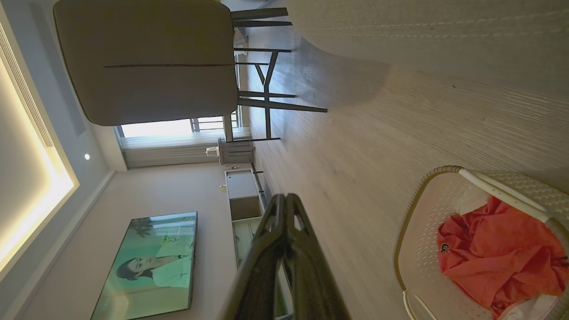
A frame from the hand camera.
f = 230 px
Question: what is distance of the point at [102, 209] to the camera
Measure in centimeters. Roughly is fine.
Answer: 287cm

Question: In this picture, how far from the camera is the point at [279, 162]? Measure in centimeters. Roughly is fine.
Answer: 219cm

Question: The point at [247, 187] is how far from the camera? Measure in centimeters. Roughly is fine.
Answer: 266cm

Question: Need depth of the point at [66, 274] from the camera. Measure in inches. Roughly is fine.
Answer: 82in

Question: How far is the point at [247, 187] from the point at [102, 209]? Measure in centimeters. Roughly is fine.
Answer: 191cm

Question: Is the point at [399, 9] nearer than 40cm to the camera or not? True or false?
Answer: True

